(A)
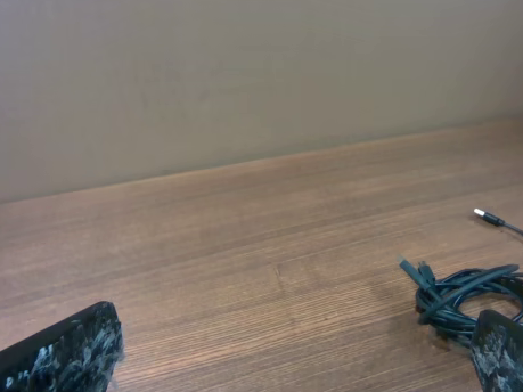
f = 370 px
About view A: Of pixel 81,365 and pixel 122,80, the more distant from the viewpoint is pixel 122,80.
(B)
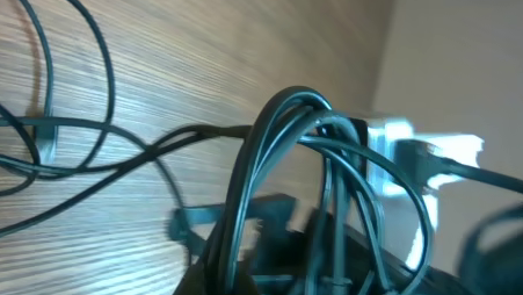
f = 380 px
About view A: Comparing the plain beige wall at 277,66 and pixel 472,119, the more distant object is pixel 472,119.
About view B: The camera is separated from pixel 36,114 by 22.4 centimetres.
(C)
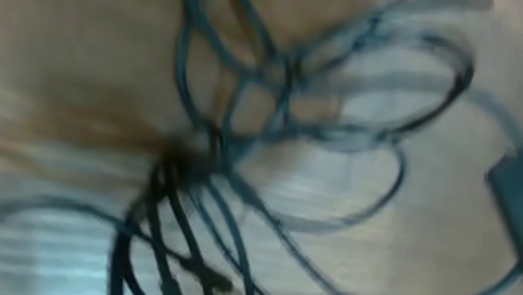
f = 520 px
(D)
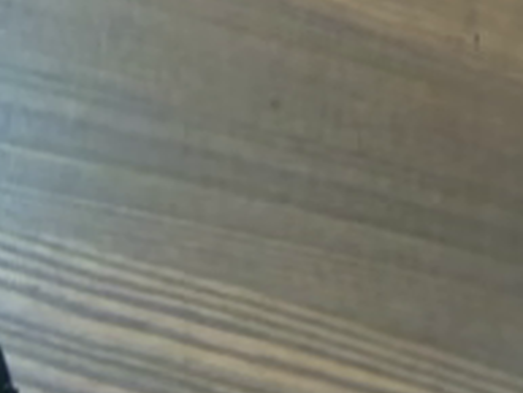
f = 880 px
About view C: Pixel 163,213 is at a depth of 23.1 centimetres.
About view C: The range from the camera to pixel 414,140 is 33.4 centimetres.
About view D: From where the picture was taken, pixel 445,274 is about 34.1 centimetres away.
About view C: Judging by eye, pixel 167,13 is 18.8 centimetres from the camera.
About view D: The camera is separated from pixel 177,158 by 34.1 centimetres.
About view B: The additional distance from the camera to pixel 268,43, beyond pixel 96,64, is 19.7 centimetres.
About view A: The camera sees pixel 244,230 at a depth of 45.4 centimetres.
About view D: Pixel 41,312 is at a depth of 32.3 centimetres.
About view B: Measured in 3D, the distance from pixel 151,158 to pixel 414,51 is 72.6 centimetres.
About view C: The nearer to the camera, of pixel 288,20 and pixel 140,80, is pixel 140,80.
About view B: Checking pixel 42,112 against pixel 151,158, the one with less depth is pixel 42,112.
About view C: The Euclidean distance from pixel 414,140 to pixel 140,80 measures 19.8 centimetres.
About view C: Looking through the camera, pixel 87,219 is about 20.8 centimetres away.
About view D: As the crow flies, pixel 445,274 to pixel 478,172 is 4.5 centimetres.
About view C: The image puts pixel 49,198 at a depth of 19.2 centimetres.
